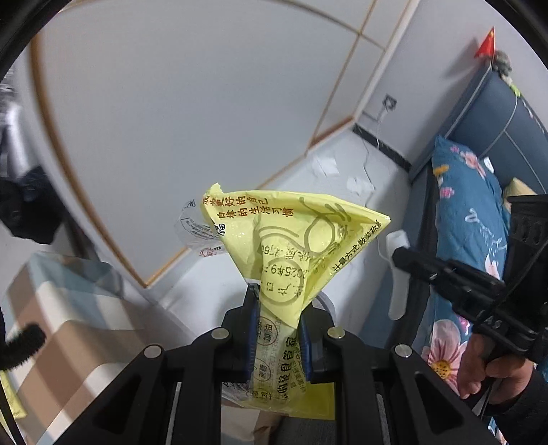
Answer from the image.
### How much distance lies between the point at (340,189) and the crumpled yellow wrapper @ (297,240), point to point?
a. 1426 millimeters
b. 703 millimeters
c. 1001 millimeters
c. 1001 millimeters

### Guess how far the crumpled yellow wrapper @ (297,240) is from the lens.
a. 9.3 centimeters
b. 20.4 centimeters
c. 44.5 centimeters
a. 9.3 centimeters

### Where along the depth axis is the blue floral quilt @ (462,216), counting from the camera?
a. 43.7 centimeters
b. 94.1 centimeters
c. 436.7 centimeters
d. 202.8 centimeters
a. 43.7 centimeters

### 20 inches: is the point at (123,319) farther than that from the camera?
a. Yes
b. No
b. No

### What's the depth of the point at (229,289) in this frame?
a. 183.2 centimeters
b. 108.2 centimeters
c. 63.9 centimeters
c. 63.9 centimeters

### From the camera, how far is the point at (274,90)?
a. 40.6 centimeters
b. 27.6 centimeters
a. 40.6 centimeters

